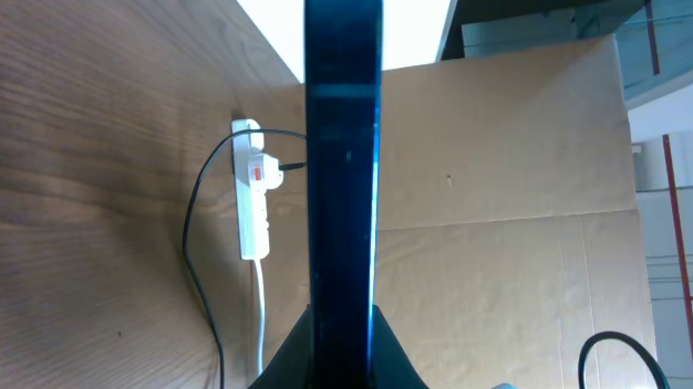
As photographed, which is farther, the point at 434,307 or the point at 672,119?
the point at 672,119

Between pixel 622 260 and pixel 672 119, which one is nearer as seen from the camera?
pixel 622 260

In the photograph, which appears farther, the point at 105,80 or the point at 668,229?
the point at 668,229

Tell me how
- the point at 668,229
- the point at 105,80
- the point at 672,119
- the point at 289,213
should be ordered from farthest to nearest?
the point at 668,229 > the point at 672,119 > the point at 289,213 > the point at 105,80

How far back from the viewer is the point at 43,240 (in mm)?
232

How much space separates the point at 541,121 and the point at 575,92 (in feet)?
0.339

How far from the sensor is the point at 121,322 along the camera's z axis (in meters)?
0.291

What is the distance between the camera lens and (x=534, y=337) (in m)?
0.871

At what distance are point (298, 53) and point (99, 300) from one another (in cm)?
68.0

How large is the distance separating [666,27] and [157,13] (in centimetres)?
423.2

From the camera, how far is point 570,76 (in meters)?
0.880

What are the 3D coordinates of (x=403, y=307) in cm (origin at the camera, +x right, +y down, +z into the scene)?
(14.8, 29.3, 92.8)

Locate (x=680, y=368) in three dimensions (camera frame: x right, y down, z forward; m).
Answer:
(2.801, 1.462, 2.981)

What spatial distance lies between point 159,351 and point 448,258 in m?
0.728

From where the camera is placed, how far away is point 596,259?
0.853 metres

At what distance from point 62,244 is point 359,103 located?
282 millimetres

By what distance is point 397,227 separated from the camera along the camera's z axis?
0.943 metres

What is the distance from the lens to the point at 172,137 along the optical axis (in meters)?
0.385

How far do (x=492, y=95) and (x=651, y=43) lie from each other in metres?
3.365

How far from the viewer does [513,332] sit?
880 mm

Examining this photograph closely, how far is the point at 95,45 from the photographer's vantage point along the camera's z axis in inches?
11.35

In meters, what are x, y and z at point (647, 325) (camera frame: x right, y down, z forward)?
(0.700, 0.305, 0.824)

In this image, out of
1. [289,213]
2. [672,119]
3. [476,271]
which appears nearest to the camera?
[289,213]
